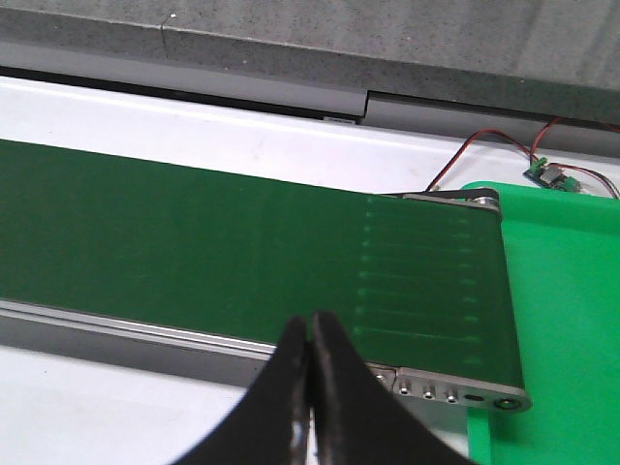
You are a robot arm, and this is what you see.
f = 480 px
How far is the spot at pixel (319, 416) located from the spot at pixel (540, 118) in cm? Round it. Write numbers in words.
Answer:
Fifty-three centimetres.
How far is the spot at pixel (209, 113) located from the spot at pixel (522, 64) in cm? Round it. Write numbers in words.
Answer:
Thirty-five centimetres.
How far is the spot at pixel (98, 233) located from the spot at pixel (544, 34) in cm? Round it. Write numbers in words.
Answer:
Fifty-two centimetres.
